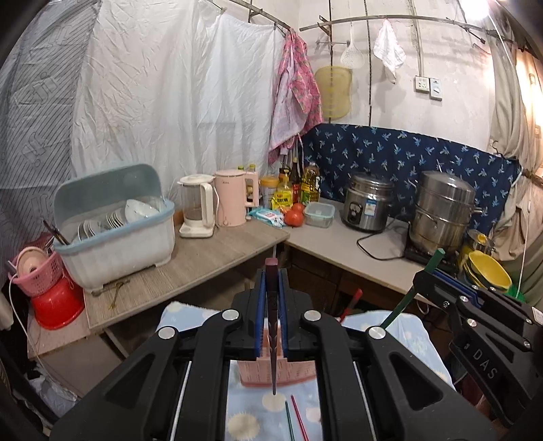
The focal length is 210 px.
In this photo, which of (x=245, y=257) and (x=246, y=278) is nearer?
(x=245, y=257)

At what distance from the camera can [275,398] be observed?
309mm

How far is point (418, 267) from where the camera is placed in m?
0.687

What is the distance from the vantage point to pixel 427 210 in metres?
0.652

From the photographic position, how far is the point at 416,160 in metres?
0.900

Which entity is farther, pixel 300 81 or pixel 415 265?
pixel 300 81

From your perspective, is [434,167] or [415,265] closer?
[415,265]

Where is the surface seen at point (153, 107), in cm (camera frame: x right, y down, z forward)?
(-44.7, -42.7, 61.2)

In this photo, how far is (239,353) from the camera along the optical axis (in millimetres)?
63

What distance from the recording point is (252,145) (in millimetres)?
1103

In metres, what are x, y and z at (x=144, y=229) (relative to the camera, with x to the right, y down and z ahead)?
(-0.352, 0.024, 0.501)

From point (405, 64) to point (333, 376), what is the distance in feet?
4.768

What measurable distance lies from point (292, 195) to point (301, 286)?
0.480 meters

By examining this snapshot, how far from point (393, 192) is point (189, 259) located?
3.642ft

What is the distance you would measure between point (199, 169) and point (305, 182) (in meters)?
0.575

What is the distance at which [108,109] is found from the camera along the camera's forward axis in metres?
0.483

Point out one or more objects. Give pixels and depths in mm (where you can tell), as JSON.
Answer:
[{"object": "dish rack", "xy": [115, 230], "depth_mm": 431}, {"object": "pink holder", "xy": [260, 372], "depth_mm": 306}, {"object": "red chopstick", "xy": [298, 417]}, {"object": "blue dotted cloth", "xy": [244, 420]}, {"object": "dark maroon chopstick", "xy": [273, 326]}, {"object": "steel steamer pot", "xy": [441, 210], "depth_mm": 593}]

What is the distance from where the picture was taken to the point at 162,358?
0.047 meters
